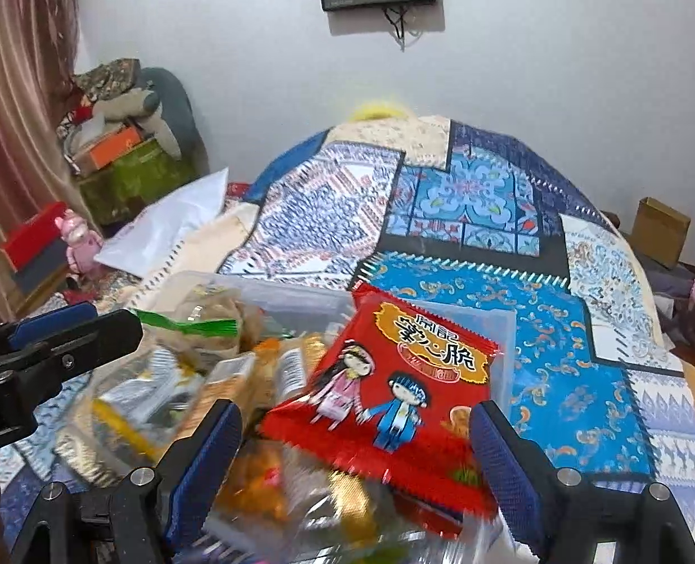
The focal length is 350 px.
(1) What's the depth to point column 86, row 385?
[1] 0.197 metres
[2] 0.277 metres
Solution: 2
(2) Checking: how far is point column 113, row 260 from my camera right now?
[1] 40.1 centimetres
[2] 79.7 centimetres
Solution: 2
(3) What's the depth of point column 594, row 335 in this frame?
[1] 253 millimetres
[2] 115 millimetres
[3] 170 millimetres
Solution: 1
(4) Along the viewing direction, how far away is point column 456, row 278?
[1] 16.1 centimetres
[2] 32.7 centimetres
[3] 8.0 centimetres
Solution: 2
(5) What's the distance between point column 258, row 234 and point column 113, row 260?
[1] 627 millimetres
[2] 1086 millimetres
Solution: 1
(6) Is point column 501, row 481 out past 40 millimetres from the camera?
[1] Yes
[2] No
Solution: 1
